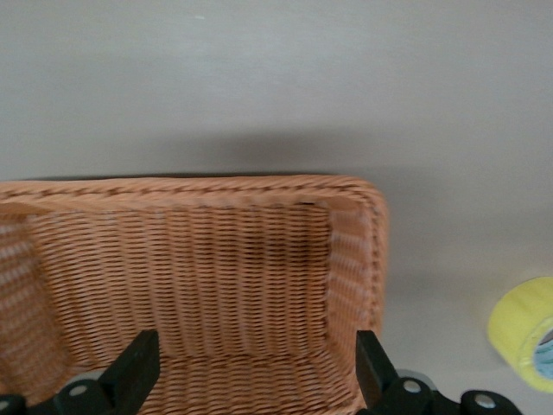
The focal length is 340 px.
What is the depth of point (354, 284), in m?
0.287
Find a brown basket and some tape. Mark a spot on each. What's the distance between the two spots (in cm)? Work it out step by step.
Brown basket: pixel (254, 272), depth ≈ 32.8 cm
Tape: pixel (521, 319), depth ≈ 33.0 cm
Gap in the image plane ≈ 26.9 cm
Depth gap = 33.0 − 32.8 = 0.2 cm
Total distance = √(gap in the image plane² + depth gap²) = √(26.9² + 0.2²) = 26.9 cm
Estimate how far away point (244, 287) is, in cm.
33.3
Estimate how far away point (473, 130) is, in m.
0.297
